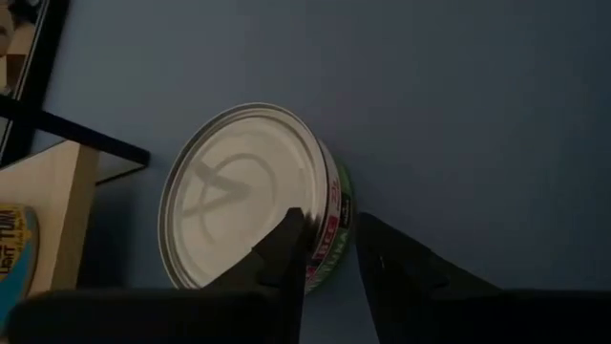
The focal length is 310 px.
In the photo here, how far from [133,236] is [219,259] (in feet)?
0.37

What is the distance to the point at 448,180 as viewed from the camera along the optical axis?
0.400 feet

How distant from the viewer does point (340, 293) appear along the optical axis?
13.0 cm

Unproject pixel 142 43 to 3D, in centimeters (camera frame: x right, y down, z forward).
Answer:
(-14.2, -11.3, 26.3)

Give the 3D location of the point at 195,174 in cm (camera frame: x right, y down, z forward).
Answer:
(-5.2, 0.0, 14.2)

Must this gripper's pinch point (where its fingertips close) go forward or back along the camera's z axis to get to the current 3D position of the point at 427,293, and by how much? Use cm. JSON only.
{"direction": "back", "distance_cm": 5.1}

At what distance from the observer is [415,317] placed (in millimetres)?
63

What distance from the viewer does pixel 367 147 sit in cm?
14.2

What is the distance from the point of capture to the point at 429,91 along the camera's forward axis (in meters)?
0.14

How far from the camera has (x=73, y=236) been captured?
6.46 inches

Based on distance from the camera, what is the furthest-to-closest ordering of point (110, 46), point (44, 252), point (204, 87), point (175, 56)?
point (110, 46) > point (175, 56) > point (204, 87) > point (44, 252)

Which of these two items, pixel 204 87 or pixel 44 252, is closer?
pixel 44 252

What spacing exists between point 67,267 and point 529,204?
8.35 inches

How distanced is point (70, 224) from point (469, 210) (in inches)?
7.66

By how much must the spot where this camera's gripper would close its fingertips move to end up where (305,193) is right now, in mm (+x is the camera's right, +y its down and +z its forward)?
(-11, -12, 1)

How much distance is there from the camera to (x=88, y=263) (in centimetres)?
21.6

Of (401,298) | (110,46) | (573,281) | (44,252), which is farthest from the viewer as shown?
(110,46)

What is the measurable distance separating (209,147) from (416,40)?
10.9 centimetres

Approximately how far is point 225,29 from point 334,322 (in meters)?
0.20

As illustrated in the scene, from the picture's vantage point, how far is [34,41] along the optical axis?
14.06 inches

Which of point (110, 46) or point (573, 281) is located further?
point (110, 46)

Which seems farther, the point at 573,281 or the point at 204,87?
the point at 204,87

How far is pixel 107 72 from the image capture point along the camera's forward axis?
0.28 meters

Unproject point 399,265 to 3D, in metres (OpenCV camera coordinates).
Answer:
(0.021, 0.020, 0.070)

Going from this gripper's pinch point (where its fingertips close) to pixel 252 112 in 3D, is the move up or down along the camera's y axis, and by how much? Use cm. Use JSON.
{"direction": "up", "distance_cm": 4.6}

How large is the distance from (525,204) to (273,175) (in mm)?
91

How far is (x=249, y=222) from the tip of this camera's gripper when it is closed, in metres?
0.03
